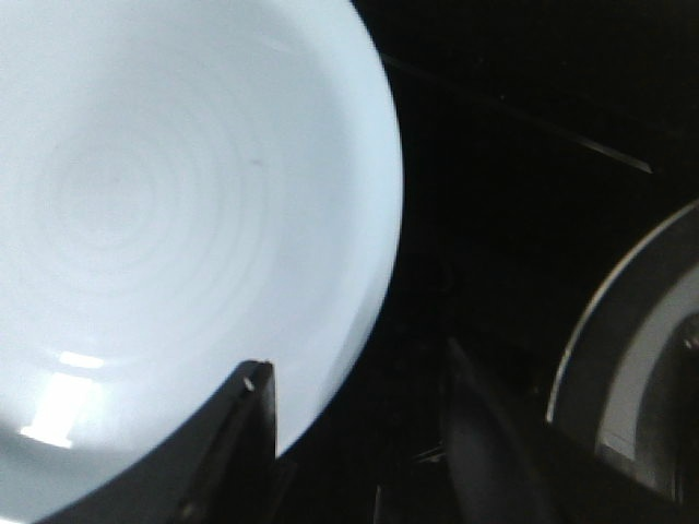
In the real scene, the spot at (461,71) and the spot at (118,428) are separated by 0.150 meters, point to point.
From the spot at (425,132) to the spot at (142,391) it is 0.116 meters.
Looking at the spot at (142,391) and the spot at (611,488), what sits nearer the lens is the spot at (611,488).
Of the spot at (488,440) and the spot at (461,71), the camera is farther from the spot at (461,71).
